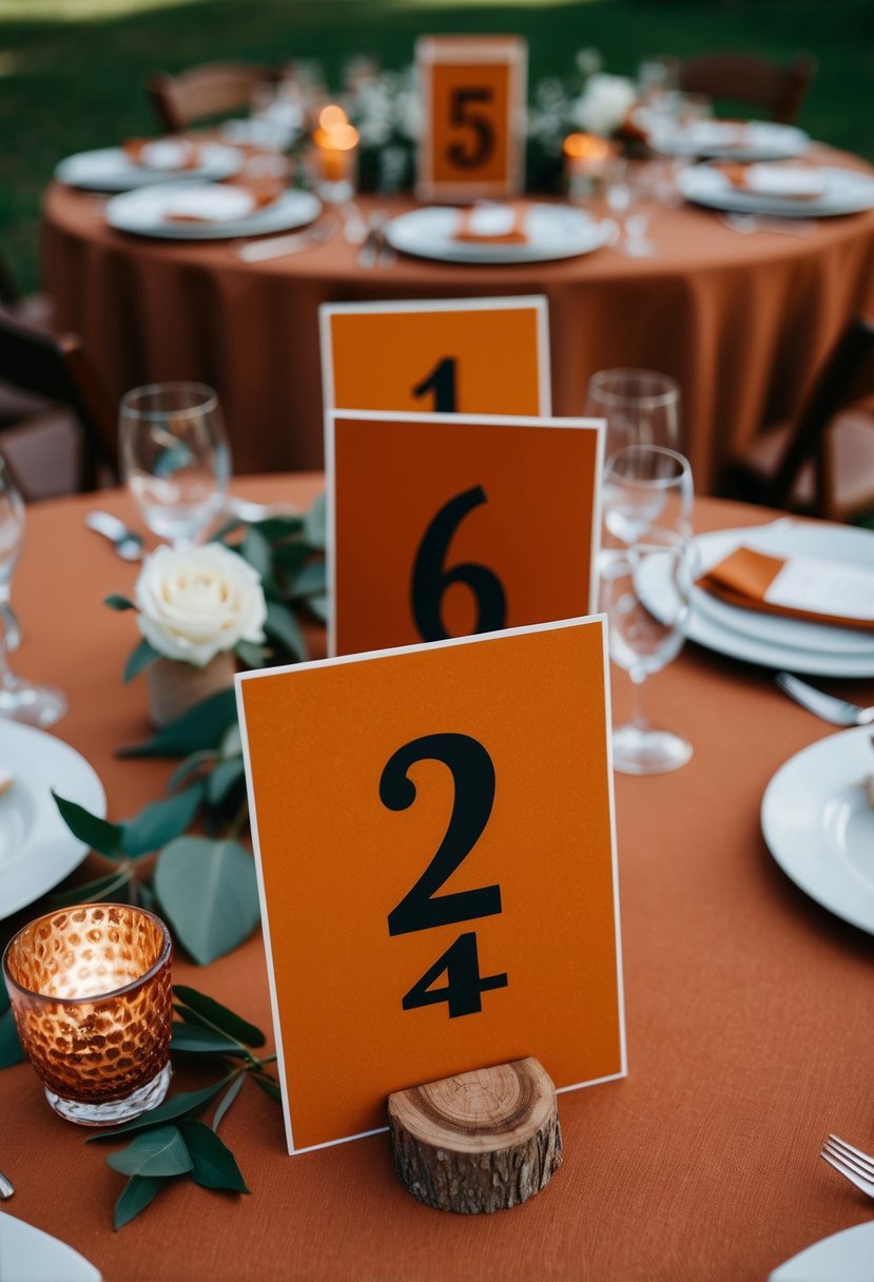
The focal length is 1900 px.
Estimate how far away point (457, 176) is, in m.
2.106
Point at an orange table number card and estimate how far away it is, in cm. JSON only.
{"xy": [438, 870], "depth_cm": 77.0}
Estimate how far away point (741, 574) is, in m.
1.107
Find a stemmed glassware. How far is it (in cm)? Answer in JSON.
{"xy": [646, 588], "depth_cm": 95.4}
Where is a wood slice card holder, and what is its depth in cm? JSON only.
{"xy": [477, 1138], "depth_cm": 73.5}
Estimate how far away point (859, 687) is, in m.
1.049
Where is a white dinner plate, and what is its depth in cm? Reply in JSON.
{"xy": [537, 226], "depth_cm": 193.2}
